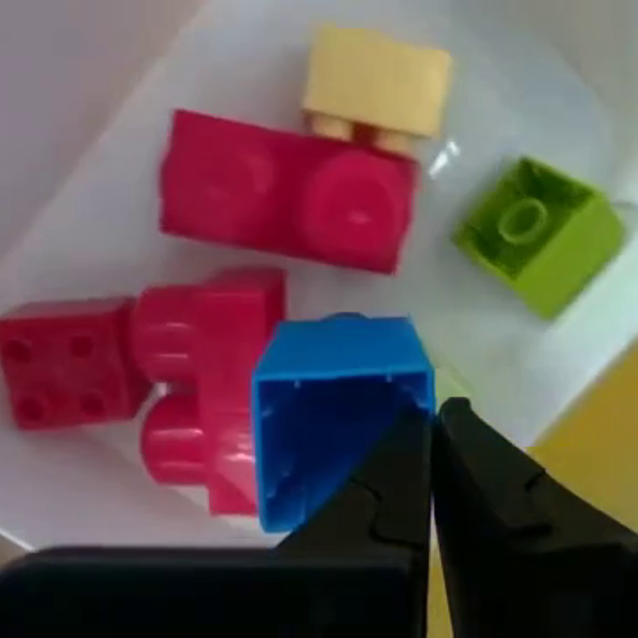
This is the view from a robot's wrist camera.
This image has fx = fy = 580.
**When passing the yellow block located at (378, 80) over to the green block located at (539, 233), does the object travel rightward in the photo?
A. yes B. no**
A

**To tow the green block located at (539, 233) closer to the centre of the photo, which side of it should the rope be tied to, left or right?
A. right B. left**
B

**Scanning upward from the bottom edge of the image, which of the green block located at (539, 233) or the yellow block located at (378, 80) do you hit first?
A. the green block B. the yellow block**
A

